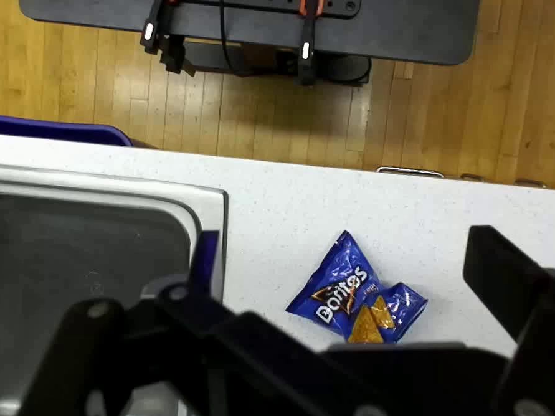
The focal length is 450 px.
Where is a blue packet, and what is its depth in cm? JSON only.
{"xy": [335, 301], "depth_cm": 56.1}
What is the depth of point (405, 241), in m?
0.591
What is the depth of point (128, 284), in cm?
75.9
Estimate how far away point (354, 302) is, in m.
0.551
